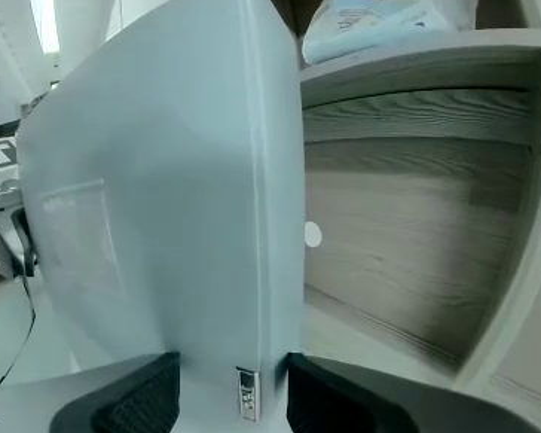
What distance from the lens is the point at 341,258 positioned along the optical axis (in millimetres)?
387

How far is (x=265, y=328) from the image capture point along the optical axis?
0.241 ft

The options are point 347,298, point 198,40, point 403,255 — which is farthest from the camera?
point 347,298

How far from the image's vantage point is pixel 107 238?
3.72 inches

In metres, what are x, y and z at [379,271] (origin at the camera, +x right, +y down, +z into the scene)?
(0.173, 0.082, 0.337)

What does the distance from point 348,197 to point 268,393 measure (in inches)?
12.63

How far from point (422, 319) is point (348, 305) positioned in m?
0.13

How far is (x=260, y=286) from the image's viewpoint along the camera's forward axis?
7.2 centimetres

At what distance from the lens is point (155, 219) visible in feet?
0.28

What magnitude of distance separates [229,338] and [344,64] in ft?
0.71

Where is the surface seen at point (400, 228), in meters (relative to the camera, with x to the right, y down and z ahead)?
(0.182, 0.013, 0.302)

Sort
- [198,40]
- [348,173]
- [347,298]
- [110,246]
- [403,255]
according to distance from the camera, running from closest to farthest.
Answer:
[198,40]
[110,246]
[403,255]
[348,173]
[347,298]

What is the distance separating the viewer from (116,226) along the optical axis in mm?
92

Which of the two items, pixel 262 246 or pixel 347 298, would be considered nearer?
pixel 262 246

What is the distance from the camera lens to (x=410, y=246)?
0.30m

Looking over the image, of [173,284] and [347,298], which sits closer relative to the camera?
[173,284]

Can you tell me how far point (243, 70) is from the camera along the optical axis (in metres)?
0.07

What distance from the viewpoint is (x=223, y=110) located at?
0.224 feet

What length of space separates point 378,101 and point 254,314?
11.81 inches

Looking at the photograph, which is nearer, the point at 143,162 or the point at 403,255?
the point at 143,162

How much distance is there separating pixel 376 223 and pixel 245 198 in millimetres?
307

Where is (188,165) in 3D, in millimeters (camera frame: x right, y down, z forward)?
(-28, -18, 75)

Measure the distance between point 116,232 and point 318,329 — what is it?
0.33 meters
